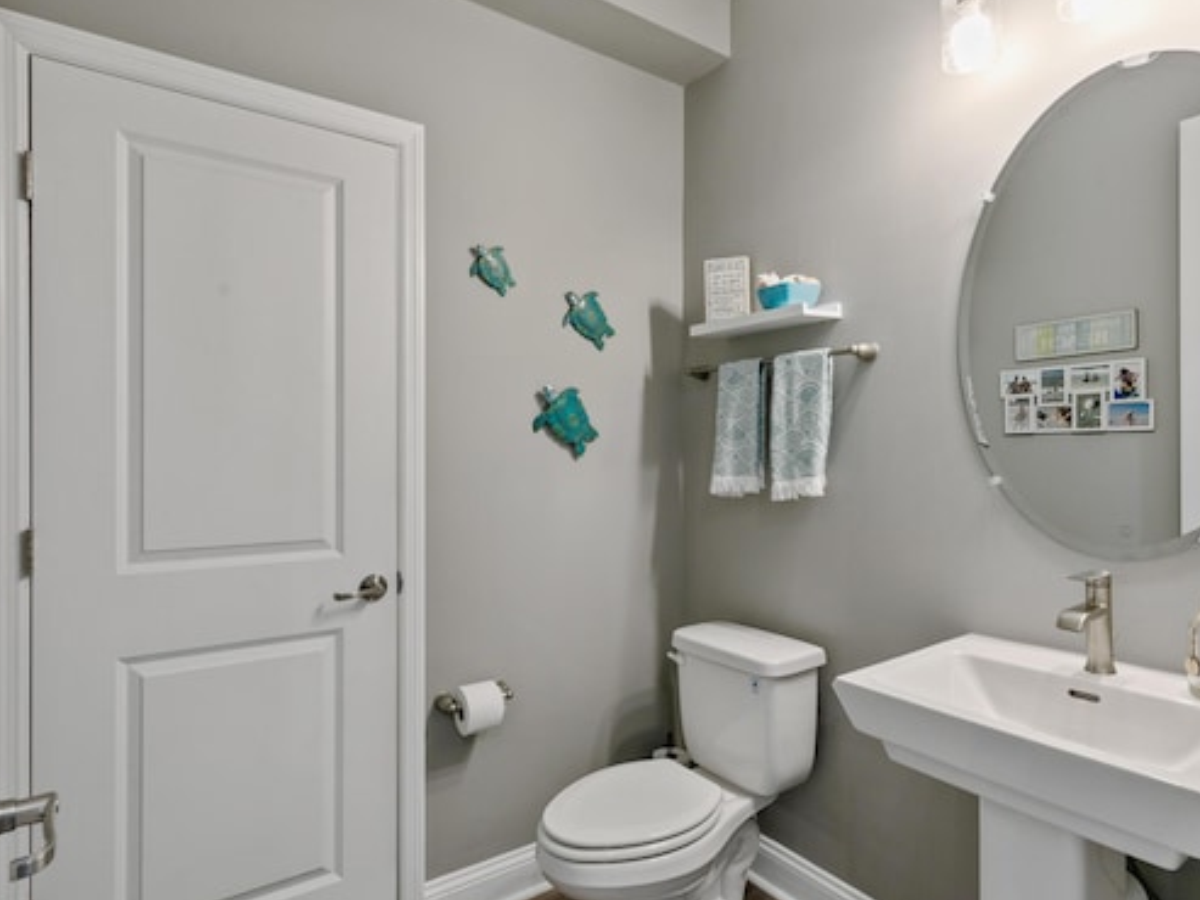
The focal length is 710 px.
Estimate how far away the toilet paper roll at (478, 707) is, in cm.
191.2
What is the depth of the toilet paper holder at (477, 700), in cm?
193.8
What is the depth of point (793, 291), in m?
1.960
